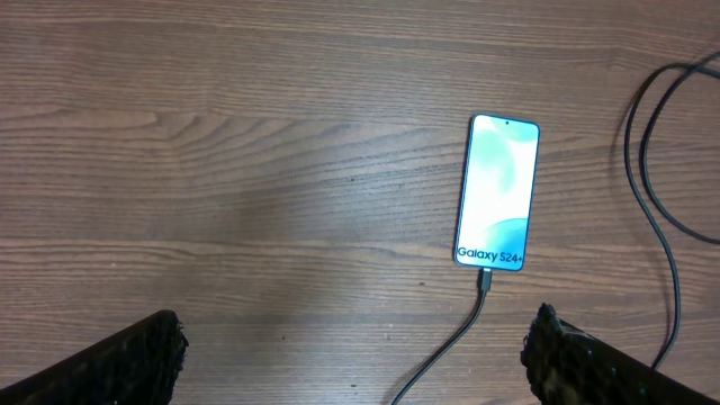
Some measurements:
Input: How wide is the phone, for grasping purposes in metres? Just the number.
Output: 0.077
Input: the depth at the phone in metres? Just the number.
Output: 0.382
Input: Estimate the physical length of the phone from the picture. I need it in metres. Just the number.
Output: 0.158
